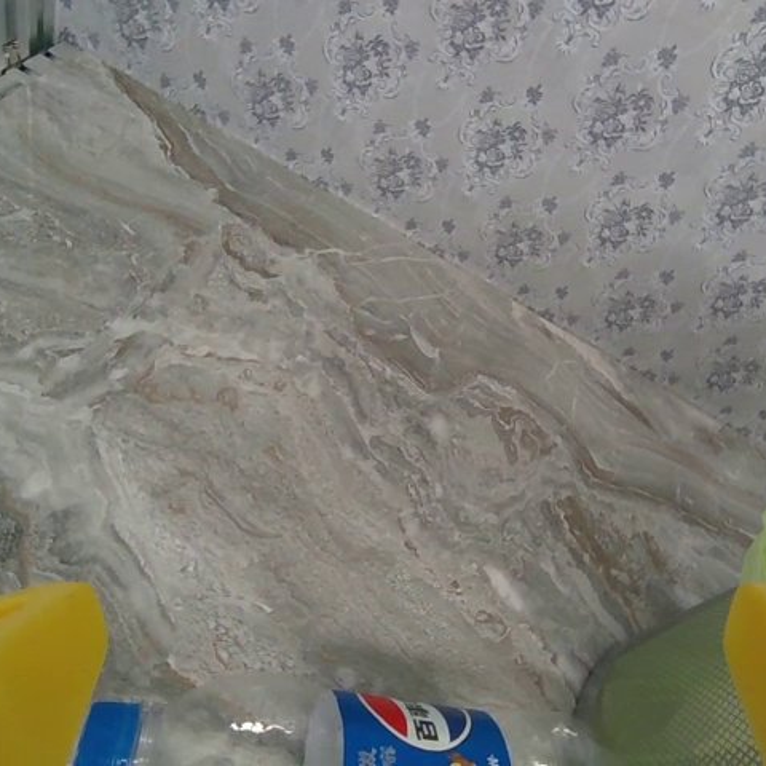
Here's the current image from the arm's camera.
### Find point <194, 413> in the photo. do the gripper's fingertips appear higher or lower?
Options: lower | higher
lower

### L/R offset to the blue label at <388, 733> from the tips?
left: 0.9 centimeters

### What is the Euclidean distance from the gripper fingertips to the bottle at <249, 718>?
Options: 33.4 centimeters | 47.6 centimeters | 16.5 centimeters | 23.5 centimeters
23.5 centimeters

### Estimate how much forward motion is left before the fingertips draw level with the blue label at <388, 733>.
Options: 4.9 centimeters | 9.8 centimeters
9.8 centimeters

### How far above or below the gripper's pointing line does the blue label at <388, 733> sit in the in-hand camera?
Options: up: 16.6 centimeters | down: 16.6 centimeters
down: 16.6 centimeters

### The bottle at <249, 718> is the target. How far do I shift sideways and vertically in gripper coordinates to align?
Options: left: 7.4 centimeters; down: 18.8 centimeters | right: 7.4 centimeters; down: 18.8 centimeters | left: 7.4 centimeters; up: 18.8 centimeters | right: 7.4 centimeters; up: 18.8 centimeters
left: 7.4 centimeters; down: 18.8 centimeters

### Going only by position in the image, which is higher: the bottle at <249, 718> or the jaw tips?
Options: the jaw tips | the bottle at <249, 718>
the jaw tips

